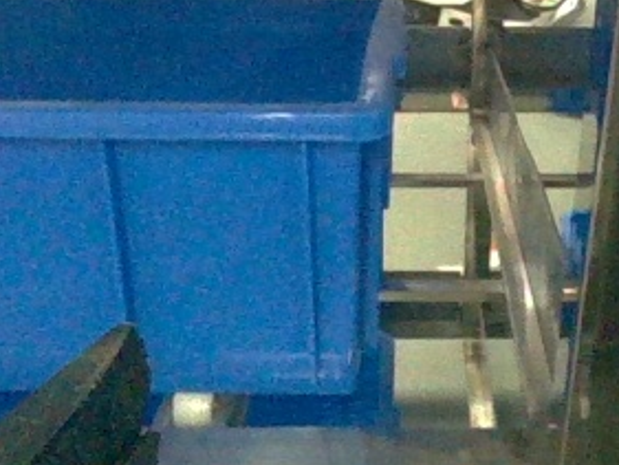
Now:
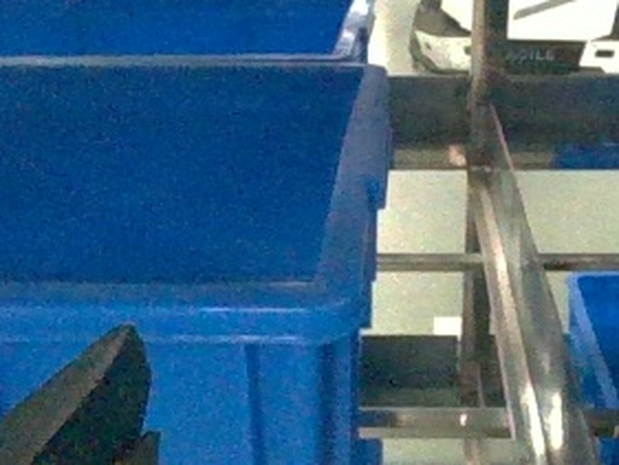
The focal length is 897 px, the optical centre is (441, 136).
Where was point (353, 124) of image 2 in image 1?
[376, 24]
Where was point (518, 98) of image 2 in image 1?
[515, 49]
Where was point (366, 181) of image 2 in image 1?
[390, 54]
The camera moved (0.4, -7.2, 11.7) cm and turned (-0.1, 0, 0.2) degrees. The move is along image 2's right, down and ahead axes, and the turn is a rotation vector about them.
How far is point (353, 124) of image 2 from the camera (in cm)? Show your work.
Same point in image 1: (376, 24)
Lens distortion: small
With the camera's turn undone = (376, 24) rotated by (0.1, 0, -0.2) degrees = (376, 23)
Shift in y = 23 - 124 = -101 px
Pixels from centre = 23 - 136 = -113 px
Depth = (focal length * move down - pixels from centre * move ahead) / shift = (897 * (-7.2) - (-113) * 11.7) / (-101) = (-6458.4 - (-1322.1)) / (-101) = -5136.3 / (-101) = 50.9 cm
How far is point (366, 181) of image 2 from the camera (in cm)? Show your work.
Same point in image 1: (390, 54)
Lens distortion: small
With the camera's turn undone = (390, 54) rotated by (0.1, 0, -0.2) degrees = (390, 53)
Shift in y = 53 - 181 = -128 px
Pixels from centre = 53 - 136 = -83 px
Depth = (focal length * move down - pixels from centre * move ahead) / shift = (897 * (-7.2) - (-83) * 11.7) / (-128) = (-6458.4 - (-971.1)) / (-128) = -5487.3 / (-128) = 42.9 cm
